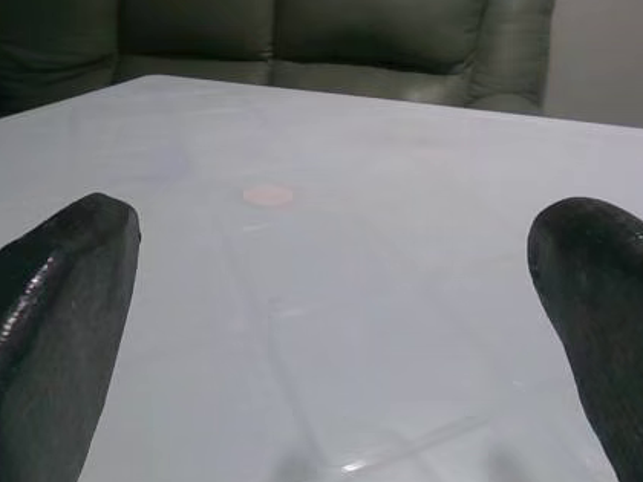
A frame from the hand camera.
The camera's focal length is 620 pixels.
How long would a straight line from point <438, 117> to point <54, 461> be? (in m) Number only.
0.792
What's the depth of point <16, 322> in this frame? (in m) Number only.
0.062
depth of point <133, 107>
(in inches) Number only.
31.4
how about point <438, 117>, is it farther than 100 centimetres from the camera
No.
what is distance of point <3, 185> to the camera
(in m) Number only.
0.477
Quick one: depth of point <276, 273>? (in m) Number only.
0.369
